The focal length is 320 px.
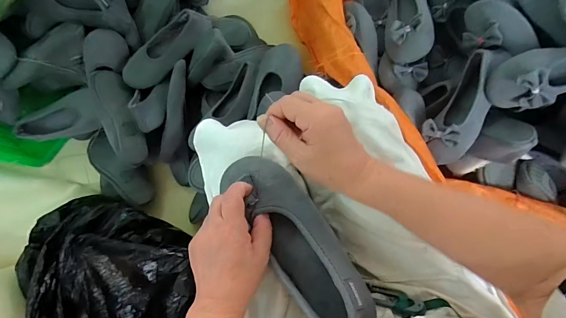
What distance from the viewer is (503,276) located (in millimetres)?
304

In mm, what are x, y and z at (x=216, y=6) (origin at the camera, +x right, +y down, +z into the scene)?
(-208, -473, 1011)

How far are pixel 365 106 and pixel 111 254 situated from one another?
54.0 cm

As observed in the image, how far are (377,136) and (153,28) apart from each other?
2.199 feet

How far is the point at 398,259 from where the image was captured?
389 mm

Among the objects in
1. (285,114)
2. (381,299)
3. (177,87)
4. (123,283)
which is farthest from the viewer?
(177,87)

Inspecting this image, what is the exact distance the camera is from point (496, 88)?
0.585m

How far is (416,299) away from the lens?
37.0 centimetres

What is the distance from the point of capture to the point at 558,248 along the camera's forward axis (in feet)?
0.906

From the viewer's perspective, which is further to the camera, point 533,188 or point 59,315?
point 533,188

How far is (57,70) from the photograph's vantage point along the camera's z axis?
780mm

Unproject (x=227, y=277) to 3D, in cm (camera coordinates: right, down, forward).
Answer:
(-5.5, 11.8, 32.1)

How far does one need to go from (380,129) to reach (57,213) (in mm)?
702

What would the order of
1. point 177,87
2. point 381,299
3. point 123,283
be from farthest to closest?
point 177,87
point 123,283
point 381,299

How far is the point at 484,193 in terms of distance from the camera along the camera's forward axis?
62.9cm

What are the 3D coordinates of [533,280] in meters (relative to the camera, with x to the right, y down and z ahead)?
(0.224, 0.109, 0.288)

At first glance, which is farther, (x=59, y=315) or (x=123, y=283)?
(x=123, y=283)

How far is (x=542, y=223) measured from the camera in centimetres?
28.5

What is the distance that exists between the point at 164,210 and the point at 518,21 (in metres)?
0.874

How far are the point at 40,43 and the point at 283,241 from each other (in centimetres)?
78.7

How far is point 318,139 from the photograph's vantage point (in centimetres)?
31.0

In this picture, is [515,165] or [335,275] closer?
[335,275]

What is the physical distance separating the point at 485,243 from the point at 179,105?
0.673m
